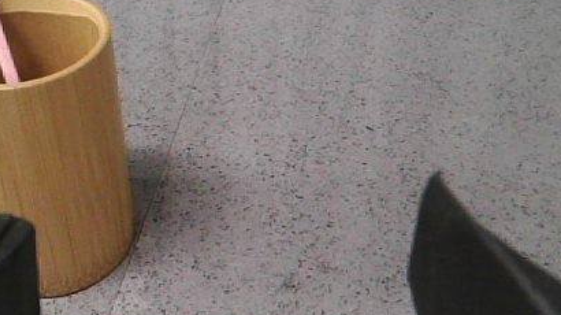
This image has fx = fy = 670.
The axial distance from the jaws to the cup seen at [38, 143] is 0.157 m.
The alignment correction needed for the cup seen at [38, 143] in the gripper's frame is 0.074 m to the left and 0.056 m down.
